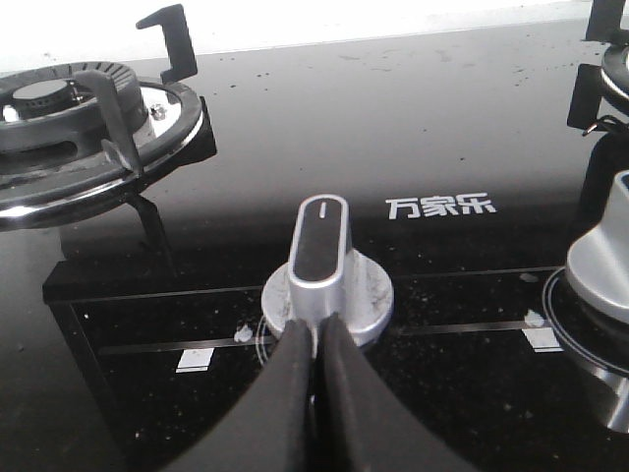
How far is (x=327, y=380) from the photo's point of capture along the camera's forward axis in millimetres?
89

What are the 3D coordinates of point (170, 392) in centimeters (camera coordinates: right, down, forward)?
(-4.6, 5.7, 15.7)

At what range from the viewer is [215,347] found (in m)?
0.170

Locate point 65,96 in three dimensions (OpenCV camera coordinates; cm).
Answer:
(-16.0, -7.7, 31.4)

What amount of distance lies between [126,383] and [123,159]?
0.464 ft

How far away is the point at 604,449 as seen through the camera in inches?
5.01

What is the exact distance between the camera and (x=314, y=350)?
0.098 meters

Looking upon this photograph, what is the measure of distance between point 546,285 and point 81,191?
0.759ft

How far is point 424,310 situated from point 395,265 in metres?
0.026

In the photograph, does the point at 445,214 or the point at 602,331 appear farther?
the point at 445,214

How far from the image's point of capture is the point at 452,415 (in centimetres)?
14.0

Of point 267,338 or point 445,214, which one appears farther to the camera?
point 445,214

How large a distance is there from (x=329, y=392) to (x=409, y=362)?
3.04 inches

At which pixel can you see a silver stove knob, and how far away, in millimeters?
(323, 251), 142 millimeters

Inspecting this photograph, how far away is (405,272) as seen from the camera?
19.2 cm

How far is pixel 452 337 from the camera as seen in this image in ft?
0.535

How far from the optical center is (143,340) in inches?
6.95
